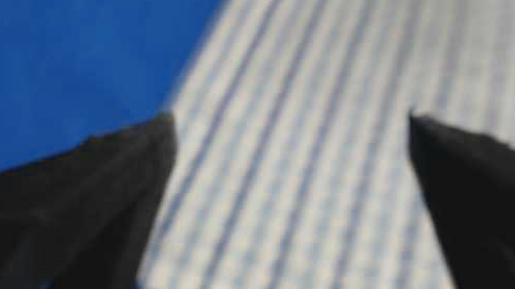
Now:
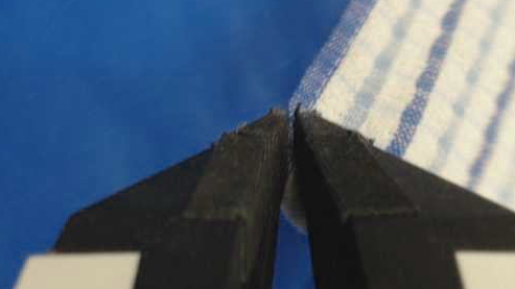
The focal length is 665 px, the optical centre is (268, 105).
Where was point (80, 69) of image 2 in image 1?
out of view
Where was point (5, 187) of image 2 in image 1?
out of view
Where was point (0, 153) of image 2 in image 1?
out of view
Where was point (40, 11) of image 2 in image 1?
out of view
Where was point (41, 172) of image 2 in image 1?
out of view
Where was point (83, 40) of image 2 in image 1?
out of view
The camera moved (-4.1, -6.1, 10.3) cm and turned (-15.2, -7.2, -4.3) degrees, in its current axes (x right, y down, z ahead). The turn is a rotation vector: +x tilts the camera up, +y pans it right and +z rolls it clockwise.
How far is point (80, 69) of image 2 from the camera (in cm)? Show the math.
Match in image 1: out of view, so can't triangulate
Depth ≈ 23.1 cm
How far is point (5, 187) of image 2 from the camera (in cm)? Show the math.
Match in image 1: out of view, so can't triangulate
Depth ≈ 21.7 cm
